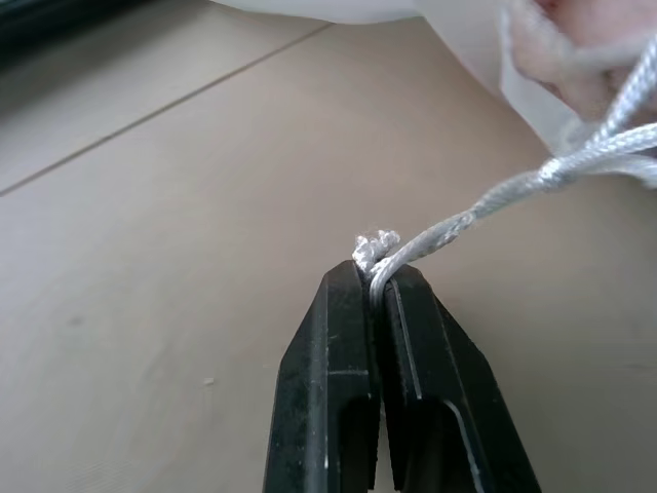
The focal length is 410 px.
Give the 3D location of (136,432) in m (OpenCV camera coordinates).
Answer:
(-0.045, 0.043, 0.093)

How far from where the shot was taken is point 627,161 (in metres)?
0.07

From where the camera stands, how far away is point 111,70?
19.5 centimetres

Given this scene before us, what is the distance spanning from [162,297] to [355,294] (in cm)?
6.6

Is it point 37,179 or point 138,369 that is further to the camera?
point 37,179

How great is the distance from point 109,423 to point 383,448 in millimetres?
66

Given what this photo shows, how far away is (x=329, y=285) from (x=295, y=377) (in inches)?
0.78

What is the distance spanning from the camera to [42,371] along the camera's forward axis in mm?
103

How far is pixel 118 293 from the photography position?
11.6 centimetres

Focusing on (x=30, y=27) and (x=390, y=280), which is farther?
(x=30, y=27)

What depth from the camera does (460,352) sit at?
63 mm

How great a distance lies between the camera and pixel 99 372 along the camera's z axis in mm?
103

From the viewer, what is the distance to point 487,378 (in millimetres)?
61

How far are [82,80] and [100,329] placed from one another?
139 millimetres

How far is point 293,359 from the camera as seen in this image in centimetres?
6.5

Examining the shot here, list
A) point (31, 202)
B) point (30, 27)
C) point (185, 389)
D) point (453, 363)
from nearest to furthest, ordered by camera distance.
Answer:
point (453, 363), point (185, 389), point (31, 202), point (30, 27)

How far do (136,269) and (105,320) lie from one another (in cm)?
1.7

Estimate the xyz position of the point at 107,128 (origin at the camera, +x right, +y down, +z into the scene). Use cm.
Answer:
(-8.9, -4.8, 16.0)

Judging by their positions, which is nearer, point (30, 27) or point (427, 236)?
point (427, 236)

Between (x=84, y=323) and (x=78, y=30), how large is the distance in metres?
0.19

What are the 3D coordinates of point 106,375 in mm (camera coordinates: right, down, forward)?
(-57, 32, 102)

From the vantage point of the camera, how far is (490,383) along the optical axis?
6.0cm

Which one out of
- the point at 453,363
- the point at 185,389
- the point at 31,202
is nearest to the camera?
the point at 453,363
